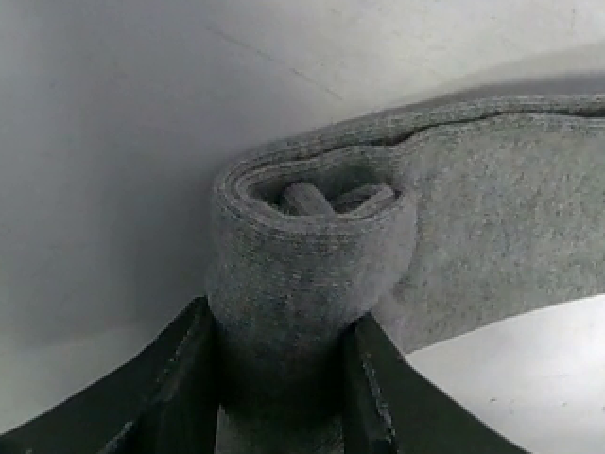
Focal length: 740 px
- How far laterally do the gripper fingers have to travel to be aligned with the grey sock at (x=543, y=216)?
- Probably 6.2 centimetres to the right.
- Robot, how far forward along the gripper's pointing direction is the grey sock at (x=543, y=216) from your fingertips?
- That'd be 3.7 centimetres.
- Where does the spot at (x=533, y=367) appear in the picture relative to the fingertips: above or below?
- The spot at (x=533, y=367) appears below the fingertips in the picture.
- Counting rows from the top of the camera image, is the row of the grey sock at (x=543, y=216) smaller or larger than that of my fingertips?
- The row number is smaller for the grey sock at (x=543, y=216).
